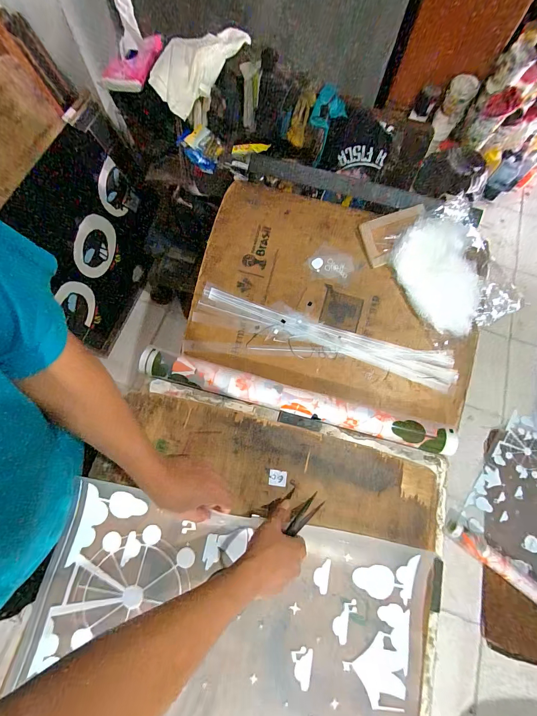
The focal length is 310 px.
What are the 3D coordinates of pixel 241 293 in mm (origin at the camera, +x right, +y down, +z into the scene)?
(-55, -132, 644)

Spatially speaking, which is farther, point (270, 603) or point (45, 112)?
point (45, 112)

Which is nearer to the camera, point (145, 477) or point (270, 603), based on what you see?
point (145, 477)

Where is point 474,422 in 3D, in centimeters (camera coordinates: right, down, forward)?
(90.7, 28.2, 137.6)

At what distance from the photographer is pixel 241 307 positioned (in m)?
0.64

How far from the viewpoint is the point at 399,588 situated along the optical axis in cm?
51.0

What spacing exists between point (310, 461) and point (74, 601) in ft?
1.39

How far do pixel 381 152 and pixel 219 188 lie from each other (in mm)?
413

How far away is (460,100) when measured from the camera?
150.3 centimetres

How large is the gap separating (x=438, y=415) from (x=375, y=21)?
1014mm

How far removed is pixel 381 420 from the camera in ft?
1.89

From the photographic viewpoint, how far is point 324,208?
0.66 m

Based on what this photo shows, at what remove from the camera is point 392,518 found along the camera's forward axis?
54.9cm

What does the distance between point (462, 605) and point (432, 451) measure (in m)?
1.03

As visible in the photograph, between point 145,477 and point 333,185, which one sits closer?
point 145,477

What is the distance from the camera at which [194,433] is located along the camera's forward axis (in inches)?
22.10

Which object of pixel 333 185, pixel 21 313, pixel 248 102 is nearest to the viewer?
pixel 21 313

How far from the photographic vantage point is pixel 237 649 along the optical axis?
1.556 ft

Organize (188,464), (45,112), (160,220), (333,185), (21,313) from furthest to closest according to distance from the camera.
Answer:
(160,220), (45,112), (333,185), (188,464), (21,313)

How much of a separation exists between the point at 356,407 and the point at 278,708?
46.3cm

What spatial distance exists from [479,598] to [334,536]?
3.584 feet

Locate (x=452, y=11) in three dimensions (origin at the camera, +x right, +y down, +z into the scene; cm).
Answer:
(71.4, -134.7, 121.5)

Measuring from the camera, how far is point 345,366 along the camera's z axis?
630 millimetres
